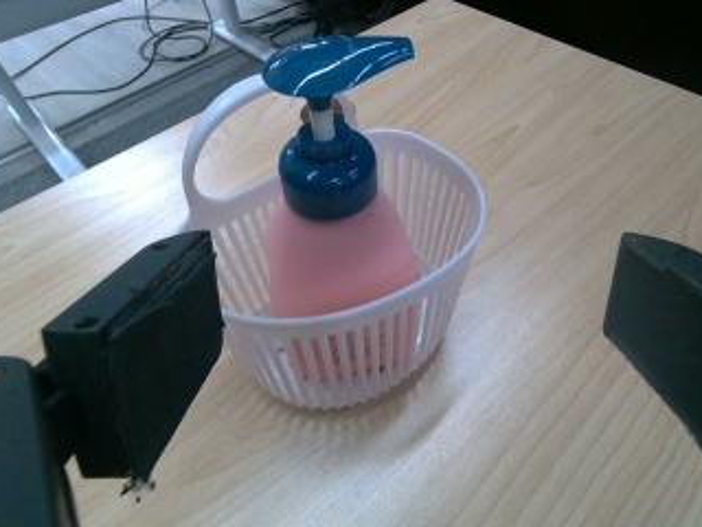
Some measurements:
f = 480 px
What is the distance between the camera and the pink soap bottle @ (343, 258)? 18.9 cm
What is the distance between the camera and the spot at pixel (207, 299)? 9.5 cm
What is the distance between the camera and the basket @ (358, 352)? 20.4 cm
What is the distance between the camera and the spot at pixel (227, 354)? 28.1 cm
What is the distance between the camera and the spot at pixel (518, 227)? 32.4 cm
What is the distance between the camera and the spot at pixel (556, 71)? 44.1 cm
